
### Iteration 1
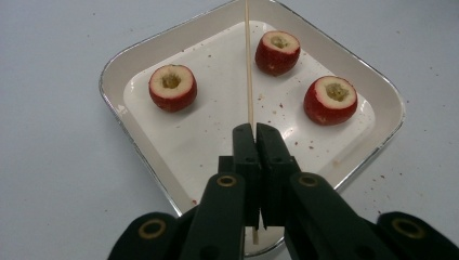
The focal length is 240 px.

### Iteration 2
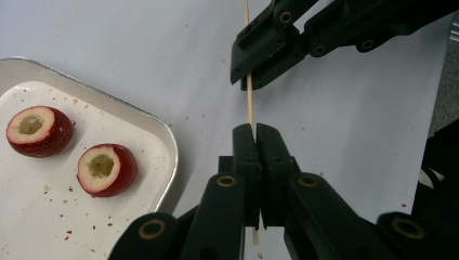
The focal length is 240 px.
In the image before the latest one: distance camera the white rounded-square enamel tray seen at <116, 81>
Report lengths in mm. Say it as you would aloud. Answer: One hundred fifty-four millimetres.
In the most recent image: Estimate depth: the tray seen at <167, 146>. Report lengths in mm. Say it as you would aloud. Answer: One hundred fifty millimetres.
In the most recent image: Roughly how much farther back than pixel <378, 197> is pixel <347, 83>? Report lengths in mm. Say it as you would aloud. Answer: Twenty-three millimetres.
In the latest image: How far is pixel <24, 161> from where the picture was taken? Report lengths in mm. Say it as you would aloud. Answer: One hundred forty-nine millimetres.
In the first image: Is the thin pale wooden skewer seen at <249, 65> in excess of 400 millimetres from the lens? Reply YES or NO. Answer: NO.
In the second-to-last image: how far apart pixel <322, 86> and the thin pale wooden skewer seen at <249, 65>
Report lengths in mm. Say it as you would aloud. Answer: Fifty-three millimetres.
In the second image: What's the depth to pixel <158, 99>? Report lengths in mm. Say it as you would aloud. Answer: One hundred sixty-five millimetres.
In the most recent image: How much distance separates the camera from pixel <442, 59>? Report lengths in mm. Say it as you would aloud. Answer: One hundred seventy millimetres.
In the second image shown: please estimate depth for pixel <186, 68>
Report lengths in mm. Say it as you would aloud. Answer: One hundred seventy-two millimetres.
